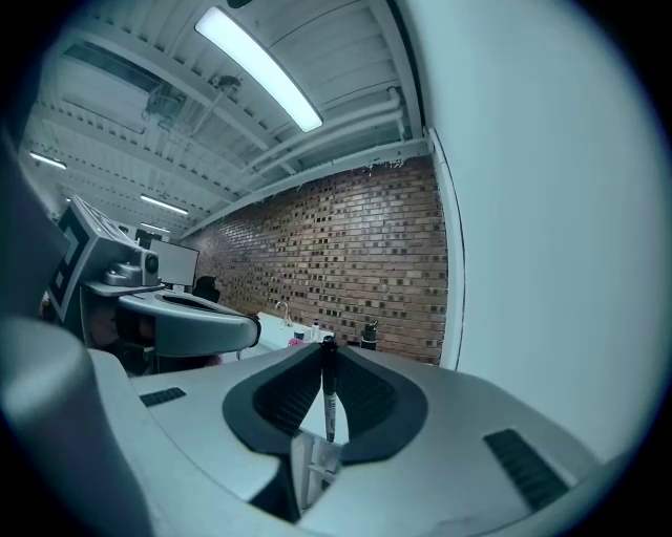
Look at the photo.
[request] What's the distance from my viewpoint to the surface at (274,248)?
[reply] 182.1 cm.
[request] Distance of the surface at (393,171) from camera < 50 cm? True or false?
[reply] False
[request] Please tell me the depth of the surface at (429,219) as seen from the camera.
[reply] I'd say 106.4 cm.
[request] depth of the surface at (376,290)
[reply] It's 118.0 cm away.
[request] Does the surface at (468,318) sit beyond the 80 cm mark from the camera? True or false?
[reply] False
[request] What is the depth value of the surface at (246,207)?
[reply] Maybe 240.2 cm.
